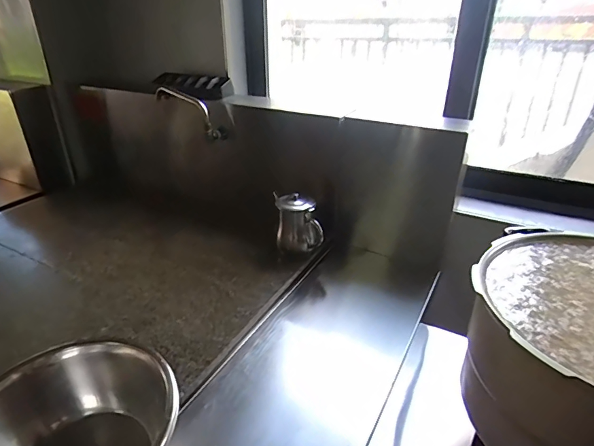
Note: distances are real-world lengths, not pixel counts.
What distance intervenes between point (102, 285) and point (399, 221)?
32.08 inches

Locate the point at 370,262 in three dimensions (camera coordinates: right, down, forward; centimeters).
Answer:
(21.4, 11.6, 117.8)

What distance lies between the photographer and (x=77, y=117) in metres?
1.483

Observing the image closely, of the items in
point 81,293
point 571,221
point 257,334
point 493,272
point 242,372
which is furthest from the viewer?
point 571,221

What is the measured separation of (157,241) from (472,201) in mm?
915

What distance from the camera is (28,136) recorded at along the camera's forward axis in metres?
1.421

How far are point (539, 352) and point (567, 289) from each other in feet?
0.490

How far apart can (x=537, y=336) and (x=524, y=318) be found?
28mm

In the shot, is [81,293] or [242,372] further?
[81,293]

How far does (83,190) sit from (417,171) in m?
1.265

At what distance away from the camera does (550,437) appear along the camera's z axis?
437 mm

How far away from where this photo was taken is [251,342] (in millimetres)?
833

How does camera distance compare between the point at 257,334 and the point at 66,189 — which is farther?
the point at 66,189

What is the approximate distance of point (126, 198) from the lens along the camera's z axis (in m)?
1.604

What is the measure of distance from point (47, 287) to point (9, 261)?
0.616 feet

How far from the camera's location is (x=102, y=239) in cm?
114.6

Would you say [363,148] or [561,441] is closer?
[561,441]

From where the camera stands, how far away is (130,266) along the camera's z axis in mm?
1035

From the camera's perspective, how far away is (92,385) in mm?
582

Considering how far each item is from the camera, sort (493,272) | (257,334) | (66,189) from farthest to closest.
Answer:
(66,189)
(257,334)
(493,272)

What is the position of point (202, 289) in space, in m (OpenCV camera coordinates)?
(-0.224, 0.158, 0.950)

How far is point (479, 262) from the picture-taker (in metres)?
0.545

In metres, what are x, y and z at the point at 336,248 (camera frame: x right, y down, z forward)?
(0.119, 0.076, 1.205)
